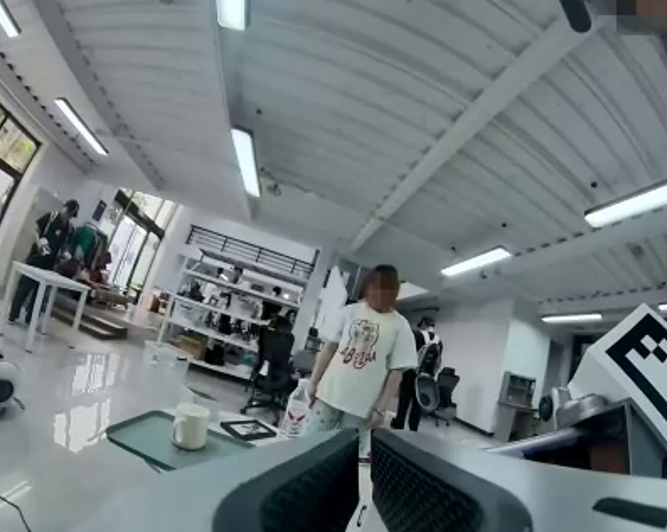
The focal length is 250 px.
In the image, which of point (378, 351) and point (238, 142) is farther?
point (238, 142)

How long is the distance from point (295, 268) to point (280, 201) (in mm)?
1507

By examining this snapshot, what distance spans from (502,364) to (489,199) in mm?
3195

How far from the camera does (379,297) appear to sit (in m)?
1.330

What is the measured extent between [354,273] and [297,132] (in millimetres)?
3234

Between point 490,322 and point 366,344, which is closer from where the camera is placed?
point 366,344

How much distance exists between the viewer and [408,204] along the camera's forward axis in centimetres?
306.1

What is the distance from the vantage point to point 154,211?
5.230 metres

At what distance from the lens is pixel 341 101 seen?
203.2 centimetres

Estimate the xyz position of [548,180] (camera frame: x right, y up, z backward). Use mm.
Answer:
(1919, 861, -1857)

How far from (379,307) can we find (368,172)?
6.385 feet

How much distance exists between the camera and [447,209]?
113.28 inches

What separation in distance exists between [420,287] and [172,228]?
17.367 ft

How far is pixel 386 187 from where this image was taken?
2926 millimetres

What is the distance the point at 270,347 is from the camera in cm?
252.9

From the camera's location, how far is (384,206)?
315.8 cm

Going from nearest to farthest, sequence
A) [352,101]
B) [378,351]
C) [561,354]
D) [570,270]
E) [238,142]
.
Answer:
[378,351], [352,101], [238,142], [570,270], [561,354]

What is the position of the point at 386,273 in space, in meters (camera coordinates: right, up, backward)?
(0.289, -0.038, -1.377)

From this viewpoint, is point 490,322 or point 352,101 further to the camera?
point 490,322

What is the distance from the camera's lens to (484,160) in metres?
2.032

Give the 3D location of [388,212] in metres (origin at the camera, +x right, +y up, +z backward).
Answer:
(0.687, 0.689, -3.220)

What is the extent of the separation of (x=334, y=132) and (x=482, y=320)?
4284 millimetres

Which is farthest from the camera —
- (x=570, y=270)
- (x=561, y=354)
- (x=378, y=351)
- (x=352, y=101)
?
(x=561, y=354)
